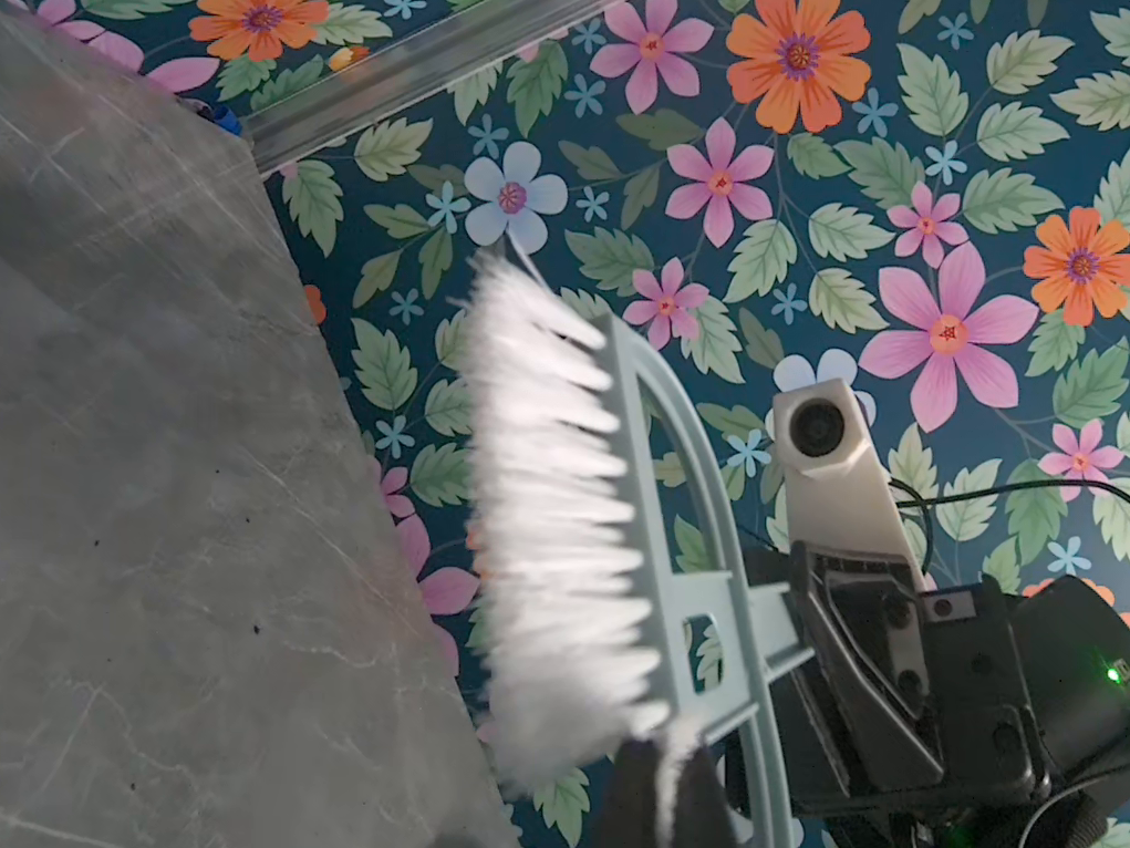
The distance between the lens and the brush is 10 cm.
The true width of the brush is 2 cm.
